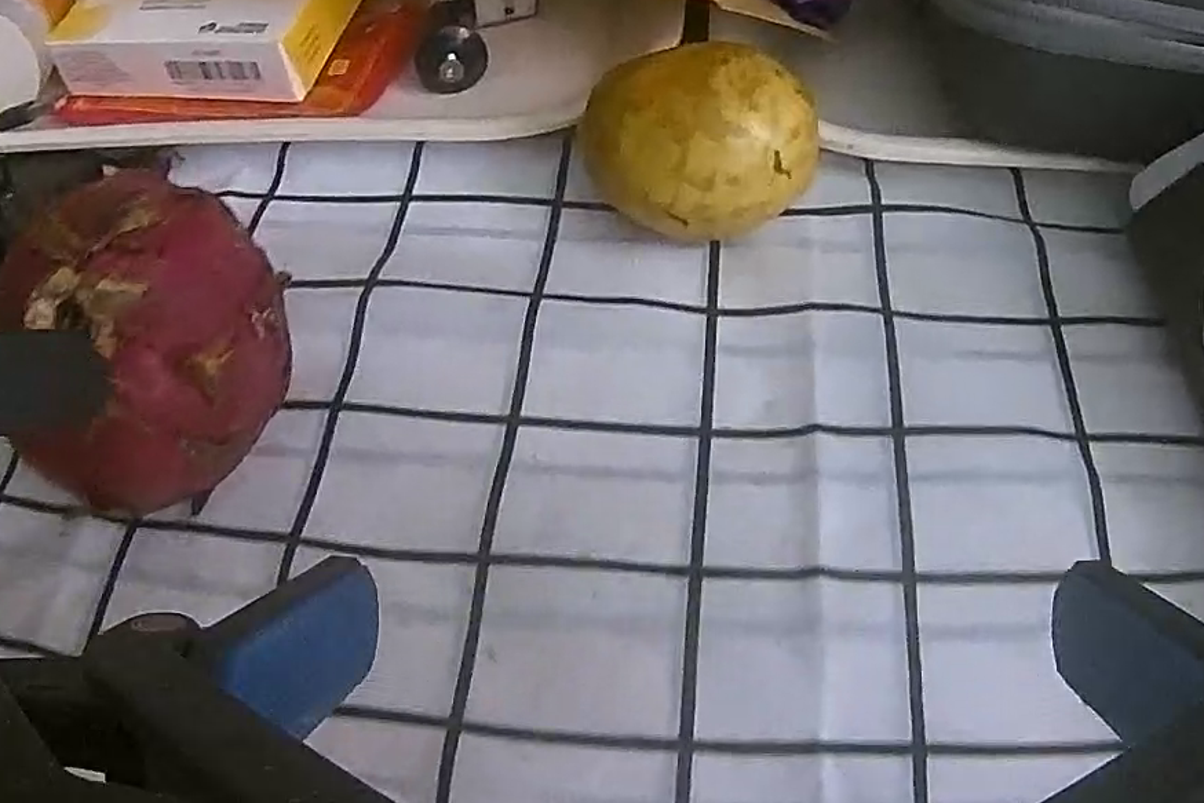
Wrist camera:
(1) Straight-line distance, the red fruit @ (146, 263) to the round yellow-green fruit @ (697, 139)? [millimeters]
Solution: 136
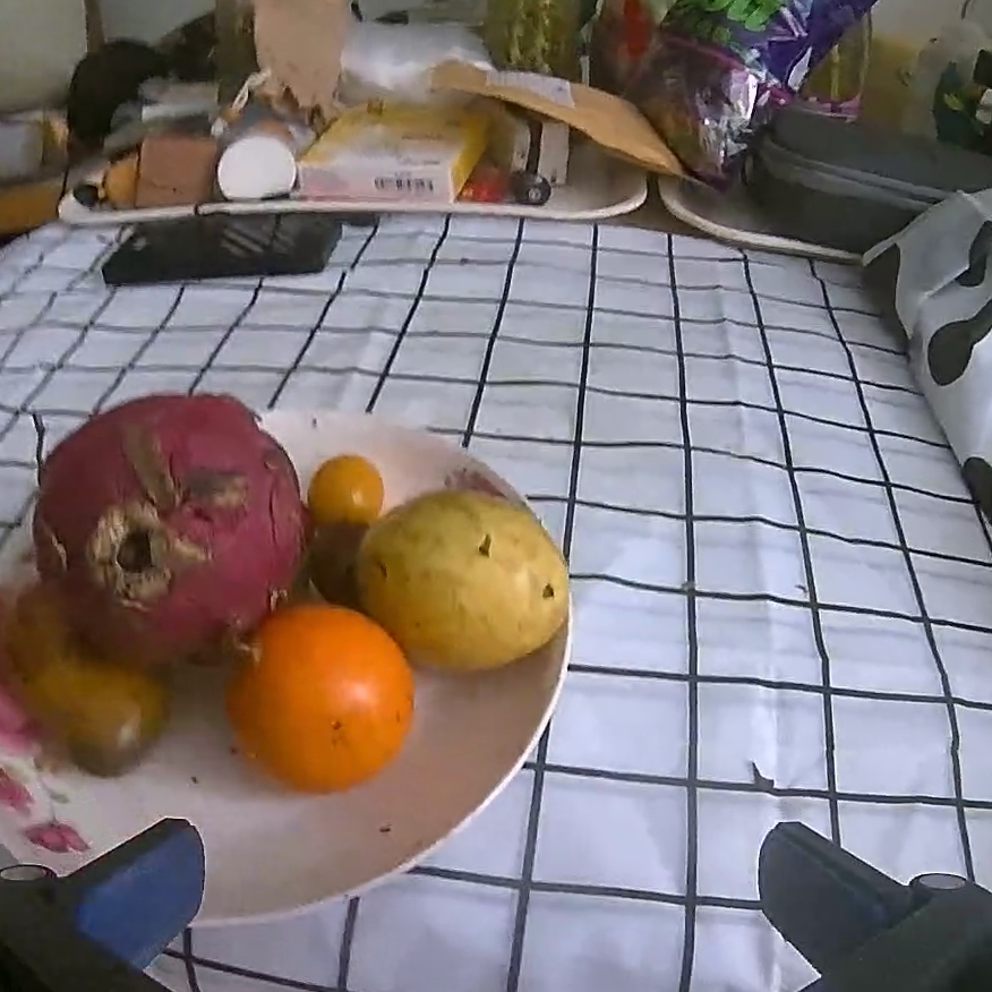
(2) Straight-line distance, the small orange fruit @ (322, 685) to the red fruit @ (170, 516)? [millimeters]
Solution: 57
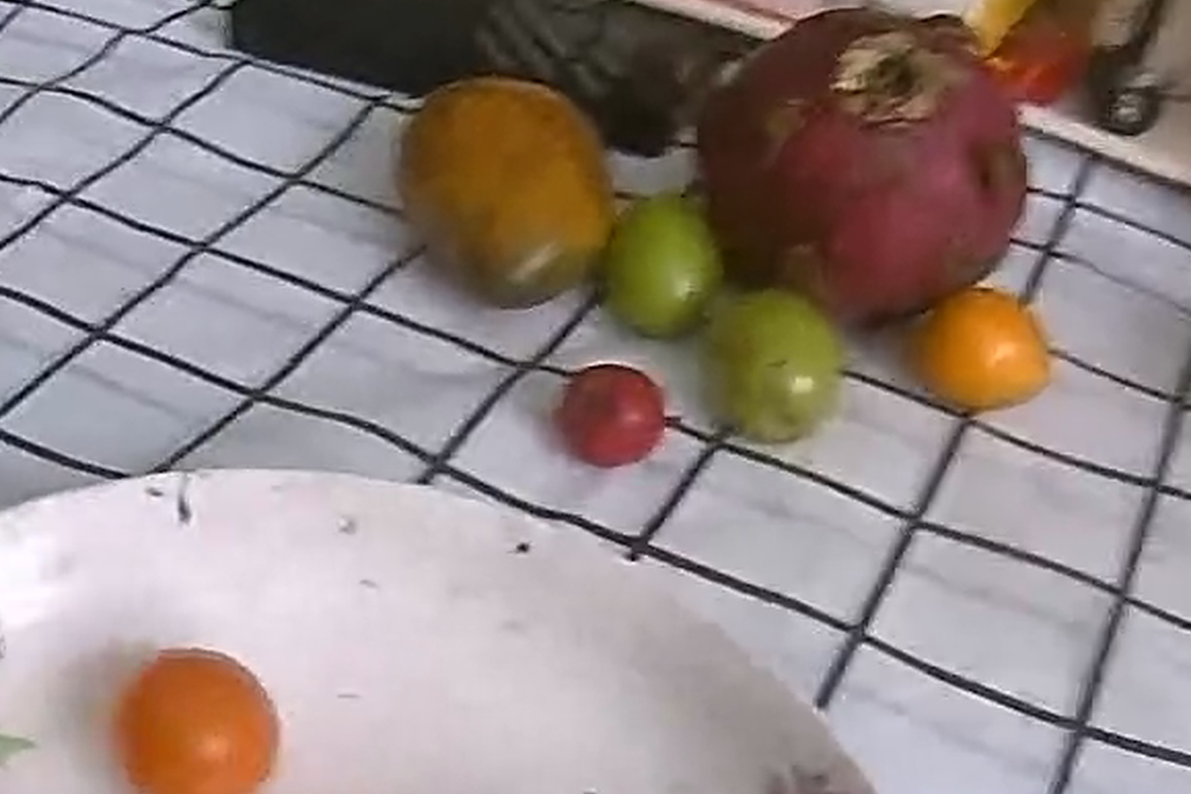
(3) Straight-line distance, the orange tomato @ (973, 352) to the red pomegranate @ (858, 157)? [millimeters]
Solution: 52
